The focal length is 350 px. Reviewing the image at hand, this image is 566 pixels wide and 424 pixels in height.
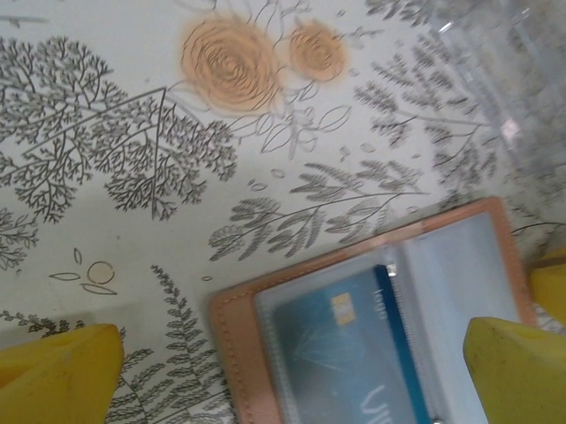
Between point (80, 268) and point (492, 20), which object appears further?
point (492, 20)

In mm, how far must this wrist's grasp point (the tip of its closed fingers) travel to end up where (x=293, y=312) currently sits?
31

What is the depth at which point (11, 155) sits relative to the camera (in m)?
0.103

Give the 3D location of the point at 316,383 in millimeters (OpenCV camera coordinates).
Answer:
(11, 62, 125)

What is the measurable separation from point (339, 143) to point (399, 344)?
89 mm

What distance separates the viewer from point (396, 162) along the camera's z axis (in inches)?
6.51

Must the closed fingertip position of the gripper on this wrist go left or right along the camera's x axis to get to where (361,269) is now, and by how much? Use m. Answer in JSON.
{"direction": "right", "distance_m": 0.028}

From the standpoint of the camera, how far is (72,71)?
11.3cm

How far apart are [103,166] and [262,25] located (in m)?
0.088

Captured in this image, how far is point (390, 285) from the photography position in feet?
0.467

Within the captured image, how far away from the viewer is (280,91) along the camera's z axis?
0.144m

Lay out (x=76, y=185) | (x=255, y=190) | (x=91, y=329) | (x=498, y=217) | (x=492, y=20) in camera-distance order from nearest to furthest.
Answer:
(x=91, y=329), (x=76, y=185), (x=255, y=190), (x=498, y=217), (x=492, y=20)

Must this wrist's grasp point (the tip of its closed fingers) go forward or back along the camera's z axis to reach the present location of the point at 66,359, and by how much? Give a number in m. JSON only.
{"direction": "back", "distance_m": 0.020}

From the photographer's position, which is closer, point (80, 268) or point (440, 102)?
point (80, 268)

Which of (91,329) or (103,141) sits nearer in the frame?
(91,329)

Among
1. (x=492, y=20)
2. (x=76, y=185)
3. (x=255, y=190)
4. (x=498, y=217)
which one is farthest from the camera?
(x=492, y=20)

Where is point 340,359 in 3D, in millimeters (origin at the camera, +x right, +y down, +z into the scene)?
(20, 56, 129)

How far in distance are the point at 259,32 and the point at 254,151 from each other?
0.053 metres

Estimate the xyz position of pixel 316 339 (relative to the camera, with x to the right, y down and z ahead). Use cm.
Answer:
(1.1, 4.7, 12.6)

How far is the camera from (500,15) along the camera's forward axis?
0.716ft

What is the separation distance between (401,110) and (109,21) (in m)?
0.132

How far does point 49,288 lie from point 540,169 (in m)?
0.261

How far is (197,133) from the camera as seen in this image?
12.7cm

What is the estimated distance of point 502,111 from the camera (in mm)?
206

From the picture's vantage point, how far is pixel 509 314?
17.1cm

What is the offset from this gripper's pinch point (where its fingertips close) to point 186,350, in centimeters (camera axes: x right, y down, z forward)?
(-3.5, 1.2, 2.2)

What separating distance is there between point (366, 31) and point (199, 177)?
114mm
